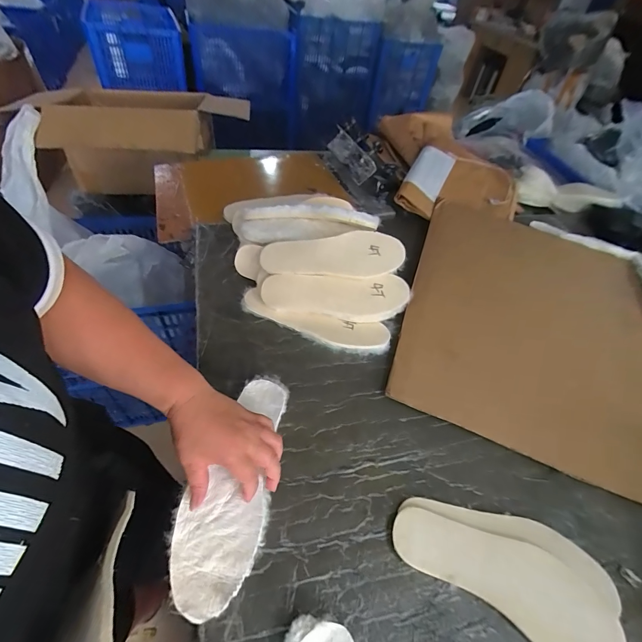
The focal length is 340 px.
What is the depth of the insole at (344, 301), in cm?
59.3
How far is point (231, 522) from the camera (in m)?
0.405
